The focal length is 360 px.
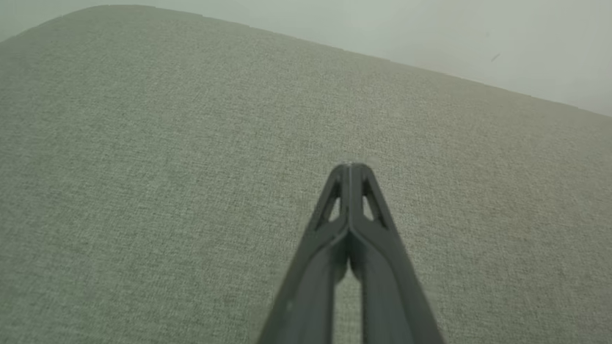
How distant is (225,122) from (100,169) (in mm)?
85

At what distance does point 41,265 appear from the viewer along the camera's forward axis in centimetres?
18.1

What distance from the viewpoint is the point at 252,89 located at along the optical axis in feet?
1.006

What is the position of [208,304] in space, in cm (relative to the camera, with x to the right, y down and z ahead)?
(-4.7, 6.4, 18.1)

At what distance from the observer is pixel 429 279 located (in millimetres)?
201

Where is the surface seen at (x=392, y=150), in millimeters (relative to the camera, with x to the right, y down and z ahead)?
(67, -16, 274)

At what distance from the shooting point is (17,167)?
218mm

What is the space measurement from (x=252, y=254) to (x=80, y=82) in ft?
0.669

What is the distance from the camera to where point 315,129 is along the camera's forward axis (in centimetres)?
27.9

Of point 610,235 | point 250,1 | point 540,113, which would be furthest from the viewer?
point 250,1

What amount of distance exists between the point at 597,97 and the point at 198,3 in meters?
0.719

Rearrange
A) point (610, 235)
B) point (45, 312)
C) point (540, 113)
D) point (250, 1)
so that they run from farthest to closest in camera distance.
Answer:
1. point (250, 1)
2. point (540, 113)
3. point (610, 235)
4. point (45, 312)

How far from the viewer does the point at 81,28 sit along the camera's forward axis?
36.4 cm

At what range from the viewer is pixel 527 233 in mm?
236

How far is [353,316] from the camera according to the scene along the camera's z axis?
184mm

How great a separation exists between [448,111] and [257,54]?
0.202 meters

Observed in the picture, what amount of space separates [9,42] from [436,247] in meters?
0.416

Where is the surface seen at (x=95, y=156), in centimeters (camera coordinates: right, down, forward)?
(-13.0, -1.0, 23.0)

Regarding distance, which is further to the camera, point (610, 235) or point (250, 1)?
point (250, 1)

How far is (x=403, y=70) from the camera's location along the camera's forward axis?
424mm

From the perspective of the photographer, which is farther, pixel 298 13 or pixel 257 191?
pixel 298 13

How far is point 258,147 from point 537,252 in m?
0.202

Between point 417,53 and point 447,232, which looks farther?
point 417,53
